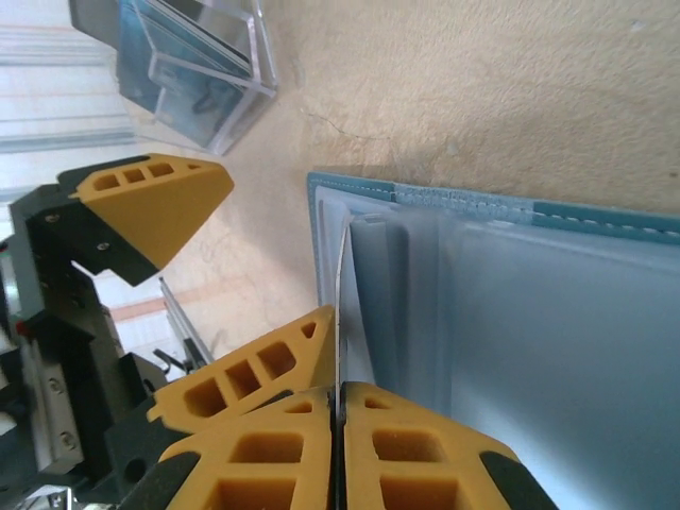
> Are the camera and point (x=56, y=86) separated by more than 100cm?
No
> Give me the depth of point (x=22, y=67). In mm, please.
Point (x=22, y=67) sits about 584mm away.
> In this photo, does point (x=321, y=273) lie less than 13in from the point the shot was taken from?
Yes
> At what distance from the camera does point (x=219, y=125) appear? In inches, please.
It's 8.7in away.
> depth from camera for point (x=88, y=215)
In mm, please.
Around 178mm.
